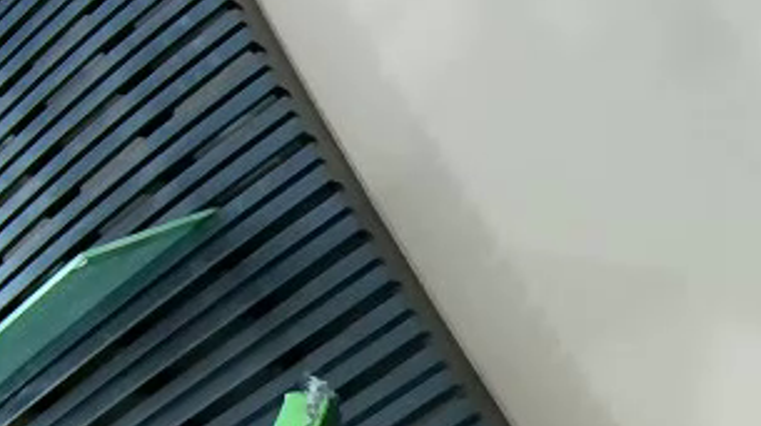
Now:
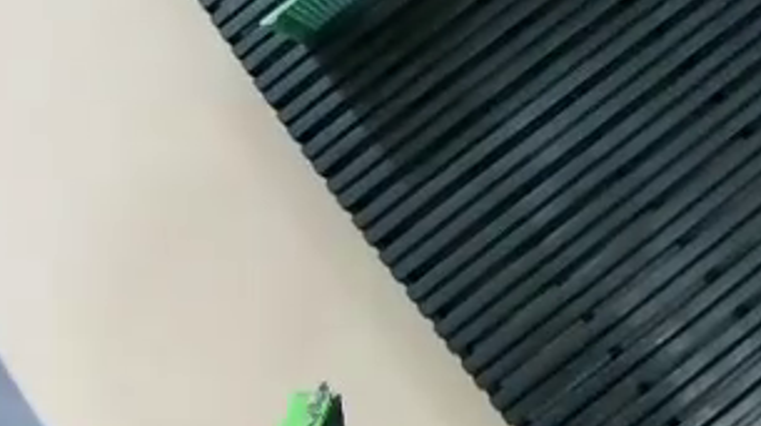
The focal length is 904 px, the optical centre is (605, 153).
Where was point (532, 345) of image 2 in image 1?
out of view
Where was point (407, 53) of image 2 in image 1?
out of view
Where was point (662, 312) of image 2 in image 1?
out of view
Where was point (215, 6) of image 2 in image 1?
out of view
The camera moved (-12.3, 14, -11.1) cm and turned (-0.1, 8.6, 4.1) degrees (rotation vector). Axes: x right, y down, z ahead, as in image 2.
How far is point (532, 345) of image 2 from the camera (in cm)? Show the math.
Match in image 1: out of view, so can't triangulate
Depth by eye: about 30.4 cm
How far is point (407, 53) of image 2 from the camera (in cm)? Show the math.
Match in image 1: out of view, so can't triangulate
Depth by eye: about 31.9 cm
